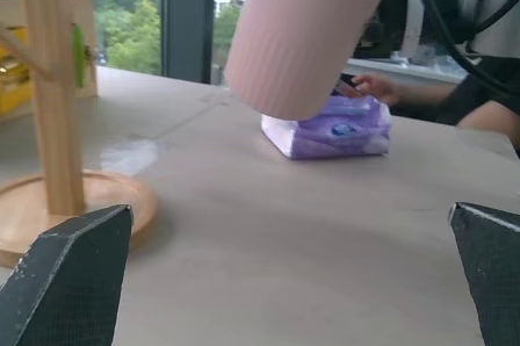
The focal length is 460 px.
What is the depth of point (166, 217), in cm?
36.0
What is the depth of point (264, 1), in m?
0.284
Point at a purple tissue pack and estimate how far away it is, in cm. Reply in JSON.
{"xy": [352, 127], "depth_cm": 49.0}
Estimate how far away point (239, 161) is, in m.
0.473
